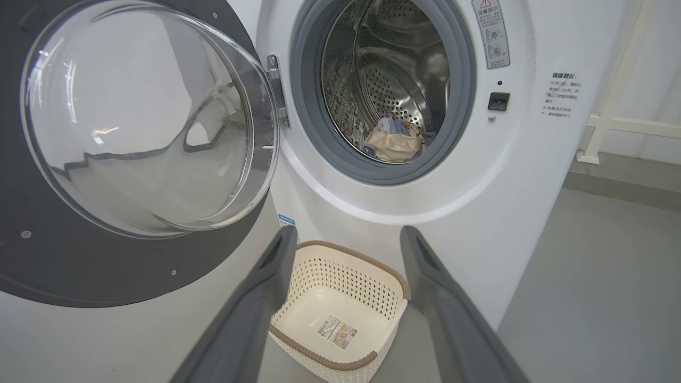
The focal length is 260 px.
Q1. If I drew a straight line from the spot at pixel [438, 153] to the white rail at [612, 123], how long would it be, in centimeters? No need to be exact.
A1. About 92cm

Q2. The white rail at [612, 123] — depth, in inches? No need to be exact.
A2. About 33in

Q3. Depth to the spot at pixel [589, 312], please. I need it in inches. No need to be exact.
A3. About 20in

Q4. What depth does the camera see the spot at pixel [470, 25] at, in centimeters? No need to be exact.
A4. About 29cm

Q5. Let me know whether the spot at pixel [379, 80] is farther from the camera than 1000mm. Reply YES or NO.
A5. NO

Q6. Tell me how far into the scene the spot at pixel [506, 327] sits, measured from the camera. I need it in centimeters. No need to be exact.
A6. About 51cm

